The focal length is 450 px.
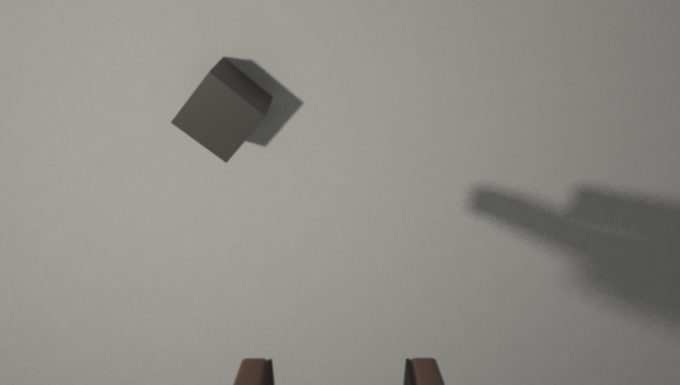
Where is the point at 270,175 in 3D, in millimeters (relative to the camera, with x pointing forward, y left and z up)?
(286, 44, 11)

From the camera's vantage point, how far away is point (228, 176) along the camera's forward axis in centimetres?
28.6

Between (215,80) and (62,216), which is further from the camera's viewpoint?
(62,216)

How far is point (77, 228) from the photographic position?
0.301 meters

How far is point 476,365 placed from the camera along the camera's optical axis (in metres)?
0.373

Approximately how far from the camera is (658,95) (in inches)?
10.50

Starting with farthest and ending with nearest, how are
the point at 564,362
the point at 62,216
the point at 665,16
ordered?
1. the point at 564,362
2. the point at 62,216
3. the point at 665,16

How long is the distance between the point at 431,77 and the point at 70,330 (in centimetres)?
31.9

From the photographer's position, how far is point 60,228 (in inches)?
11.87

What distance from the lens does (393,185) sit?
0.291m

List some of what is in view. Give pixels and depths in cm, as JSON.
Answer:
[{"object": "block", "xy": [224, 110], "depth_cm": 23.0}]

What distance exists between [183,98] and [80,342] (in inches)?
8.72

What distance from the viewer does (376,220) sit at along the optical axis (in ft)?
0.996

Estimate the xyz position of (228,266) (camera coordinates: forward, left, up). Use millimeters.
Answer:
(319, 79, -52)

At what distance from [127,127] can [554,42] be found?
24.9cm

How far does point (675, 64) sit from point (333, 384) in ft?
1.076

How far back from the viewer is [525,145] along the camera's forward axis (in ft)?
0.919

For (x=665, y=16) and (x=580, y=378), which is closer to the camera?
(x=665, y=16)
